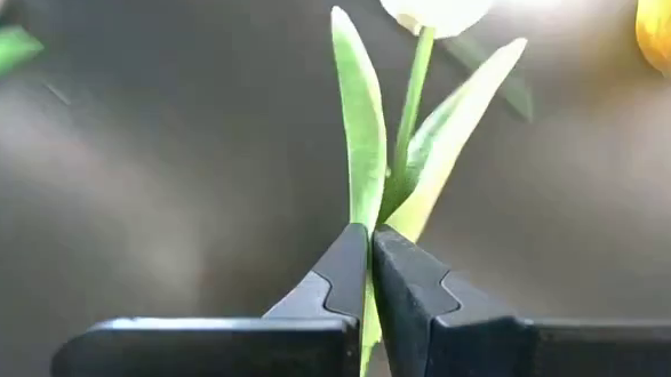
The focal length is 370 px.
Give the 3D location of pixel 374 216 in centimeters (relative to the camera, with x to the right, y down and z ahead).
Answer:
(1.3, 0.9, 12.4)

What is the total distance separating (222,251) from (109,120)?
92 millimetres

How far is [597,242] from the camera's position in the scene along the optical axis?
0.648 feet

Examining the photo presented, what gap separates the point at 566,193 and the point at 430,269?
0.168m

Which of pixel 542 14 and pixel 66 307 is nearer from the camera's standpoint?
pixel 66 307

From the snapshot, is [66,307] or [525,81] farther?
[525,81]

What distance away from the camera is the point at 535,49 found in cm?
21.7

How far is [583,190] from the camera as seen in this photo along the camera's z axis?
0.665ft

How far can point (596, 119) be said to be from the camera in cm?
21.0

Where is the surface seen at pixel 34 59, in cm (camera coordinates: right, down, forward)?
(-16.1, -6.9, 19.6)

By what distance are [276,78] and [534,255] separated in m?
0.169

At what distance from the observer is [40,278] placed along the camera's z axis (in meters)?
0.182

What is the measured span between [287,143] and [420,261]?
0.134 meters

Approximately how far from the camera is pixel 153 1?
20.6 centimetres

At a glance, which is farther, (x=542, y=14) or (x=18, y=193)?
(x=542, y=14)

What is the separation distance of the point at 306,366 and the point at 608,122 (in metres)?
0.245

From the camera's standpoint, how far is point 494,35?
217mm

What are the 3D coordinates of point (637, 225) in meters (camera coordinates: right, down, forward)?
(0.166, 0.020, 0.200)

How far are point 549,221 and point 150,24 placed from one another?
9.61 inches

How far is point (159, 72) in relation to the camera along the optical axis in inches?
7.87

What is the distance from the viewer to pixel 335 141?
20.1 cm
